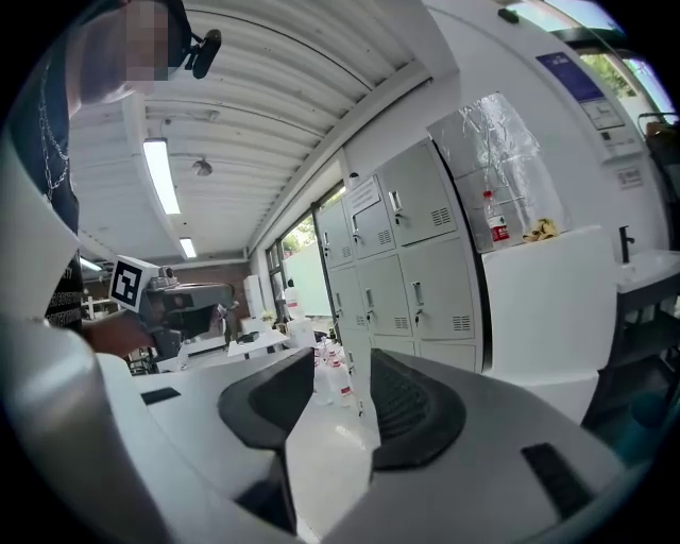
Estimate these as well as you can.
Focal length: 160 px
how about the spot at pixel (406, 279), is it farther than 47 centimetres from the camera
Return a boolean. true
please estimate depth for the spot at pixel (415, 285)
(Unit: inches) 27.7 inches
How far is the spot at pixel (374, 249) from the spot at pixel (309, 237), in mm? 2214 millimetres
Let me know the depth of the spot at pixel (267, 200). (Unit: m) 2.625 metres
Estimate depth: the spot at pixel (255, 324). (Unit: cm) 403.4 centimetres
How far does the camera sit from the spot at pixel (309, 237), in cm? 287.8 centimetres
